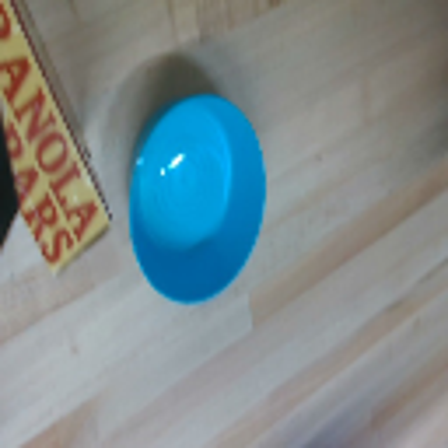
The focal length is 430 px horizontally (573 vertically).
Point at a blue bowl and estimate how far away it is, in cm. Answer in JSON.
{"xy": [197, 190], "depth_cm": 38.2}
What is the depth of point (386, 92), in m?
0.445
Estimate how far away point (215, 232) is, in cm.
39.0
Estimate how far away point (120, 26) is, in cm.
32.5
